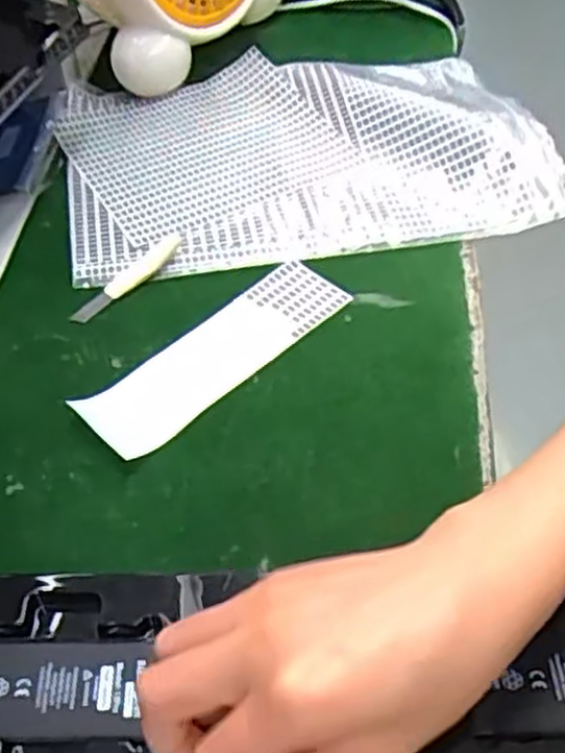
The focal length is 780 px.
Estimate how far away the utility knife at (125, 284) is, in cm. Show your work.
Edge pixels: (72, 322), (181, 237)
Physical size across the line of sight: about 8.7 cm
Size in the image = sqrt((181 - 72)^2 + (322 - 237)^2) = 138 px
Distance from the camera = focal length * physical size / size in the image = 780 * 8.7 / 138 = 49.2 cm
